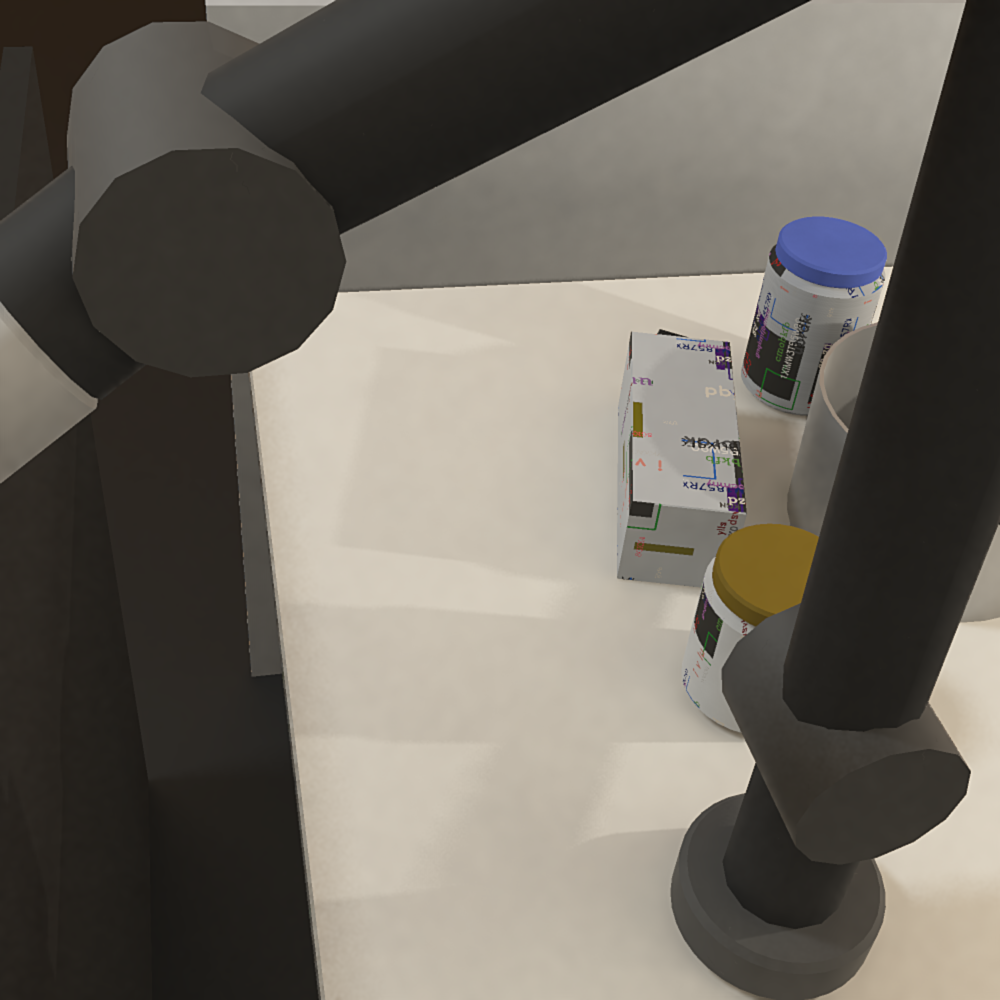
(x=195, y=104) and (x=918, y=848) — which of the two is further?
(x=918, y=848)

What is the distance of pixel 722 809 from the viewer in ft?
2.453

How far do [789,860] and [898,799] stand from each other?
7.9 cm

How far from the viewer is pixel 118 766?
1205 mm

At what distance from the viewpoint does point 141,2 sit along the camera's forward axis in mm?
3198

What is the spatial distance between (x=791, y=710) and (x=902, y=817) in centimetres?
7.2

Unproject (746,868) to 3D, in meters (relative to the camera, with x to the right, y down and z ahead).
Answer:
(0.126, 0.188, 0.688)

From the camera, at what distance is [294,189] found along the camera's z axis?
1.359ft

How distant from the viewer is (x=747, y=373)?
108.8 centimetres

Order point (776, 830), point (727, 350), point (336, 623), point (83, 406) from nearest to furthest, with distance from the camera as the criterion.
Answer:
point (83, 406) < point (776, 830) < point (336, 623) < point (727, 350)

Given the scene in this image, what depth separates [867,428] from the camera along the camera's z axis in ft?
1.651

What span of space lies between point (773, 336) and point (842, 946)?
503 millimetres

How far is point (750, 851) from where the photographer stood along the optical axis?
0.680m

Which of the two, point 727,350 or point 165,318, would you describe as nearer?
point 165,318

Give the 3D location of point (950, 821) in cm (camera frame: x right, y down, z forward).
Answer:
(26.6, 19.0, 79.7)

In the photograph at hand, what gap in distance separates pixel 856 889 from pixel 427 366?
54.9 centimetres

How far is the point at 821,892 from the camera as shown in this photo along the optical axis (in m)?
0.675
